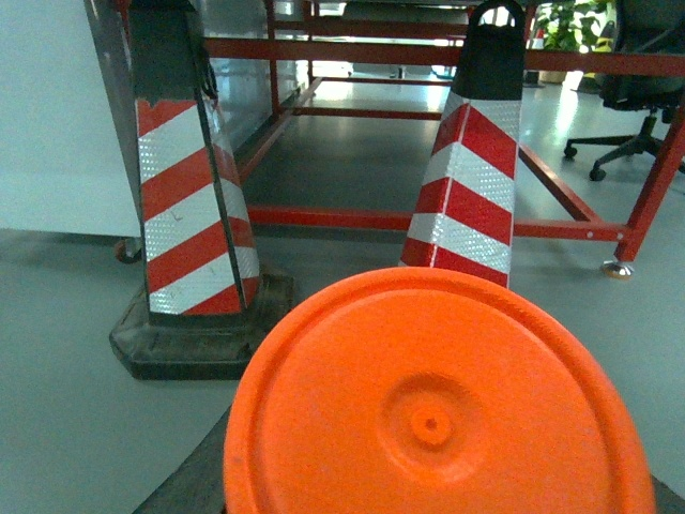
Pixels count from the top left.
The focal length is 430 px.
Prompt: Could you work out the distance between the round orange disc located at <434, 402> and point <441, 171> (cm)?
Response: Approx. 77.5 centimeters.

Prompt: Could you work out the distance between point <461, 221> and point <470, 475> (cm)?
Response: Approx. 77.1 centimeters.

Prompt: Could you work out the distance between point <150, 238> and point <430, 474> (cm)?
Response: Approx. 81.7 centimeters.

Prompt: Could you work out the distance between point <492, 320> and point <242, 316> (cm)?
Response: Approx. 84.5 centimeters.

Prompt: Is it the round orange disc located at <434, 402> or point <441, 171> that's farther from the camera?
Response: Point <441, 171>.

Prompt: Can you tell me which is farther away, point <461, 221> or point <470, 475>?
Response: Point <461, 221>.

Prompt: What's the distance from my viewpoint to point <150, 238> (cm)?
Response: Approx. 79.0 centimeters.

